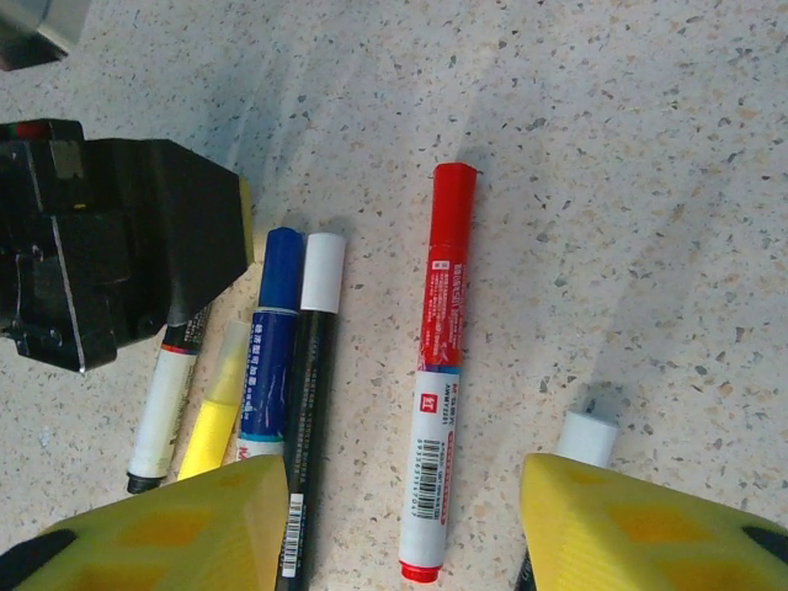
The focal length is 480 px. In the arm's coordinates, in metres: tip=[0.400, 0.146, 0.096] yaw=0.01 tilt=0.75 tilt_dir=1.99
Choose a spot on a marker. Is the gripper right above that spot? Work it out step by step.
Marker: at (425, 511)
Going straight down, the gripper lands at: (485, 444)
Error right in the image ≈ -0.018 m
Error up in the image ≈ -0.021 m
Image right, in the arm's axes = (cos(yaw), sin(yaw)) = (cos(0.01), sin(0.01)) = (1.000, 0.010)
Image up, in the arm's axes = (-sin(yaw), cos(yaw)) = (-0.010, 1.000)
Move = error right * image right + error up * image up = -0.018 * (1.000, 0.010) + (-0.021) * (-0.010, 1.000) = (-0.018, -0.021) m
Target = tip + move = (0.400, 0.146) + (-0.018, -0.021) = (0.382, 0.125) m
Distance to move = sqrt((-0.018)^2 + (-0.021)^2) = 0.028 m
Lined up (within 0.02 m)? 0.028 >= 0.02, so no
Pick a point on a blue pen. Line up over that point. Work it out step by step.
Blue pen: at (269, 360)
Going straight down, the gripper lands at: (485, 444)
Error right in the image ≈ -0.079 m
Error up in the image ≈ 0.032 m
Image right, in the arm's axes = (cos(yaw), sin(yaw)) = (cos(0.01), sin(0.01)) = (1.000, 0.010)
Image up, in the arm's axes = (-sin(yaw), cos(yaw)) = (-0.010, 1.000)
Move = error right * image right + error up * image up = -0.079 * (1.000, 0.010) + 0.032 * (-0.010, 1.000) = (-0.079, 0.031) m
Target = tip + move = (0.400, 0.146) + (-0.079, 0.031) = (0.321, 0.177) m
Distance to move = sqrt((-0.079)^2 + 0.031^2) = 0.085 m
Lined up to begin with (within 0.02 m)? 0.085 >= 0.02, so no
